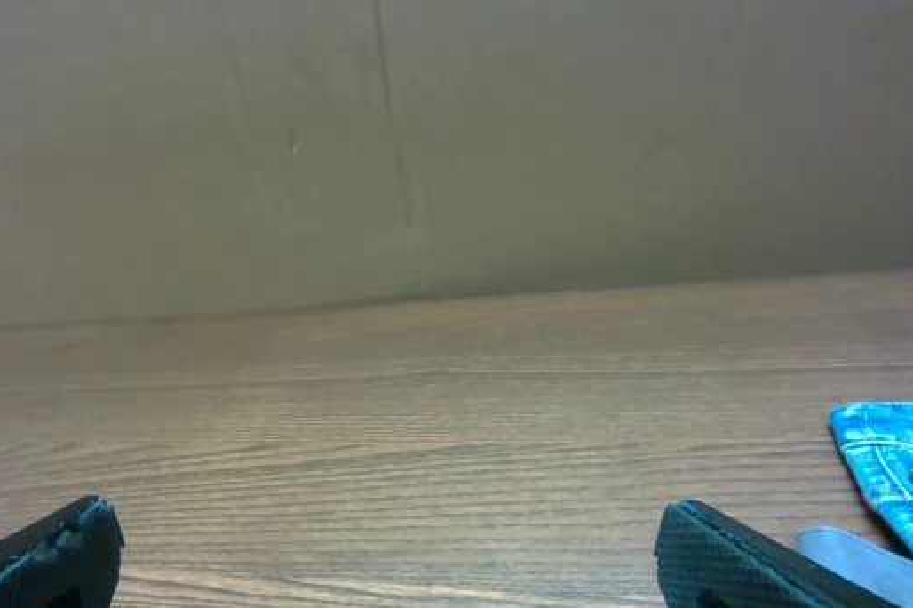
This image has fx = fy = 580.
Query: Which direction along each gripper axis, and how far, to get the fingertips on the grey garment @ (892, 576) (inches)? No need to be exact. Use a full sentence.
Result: Relative to the gripper's fingertips, the grey garment is positioned 8 in right, 5 in down and 4 in forward.
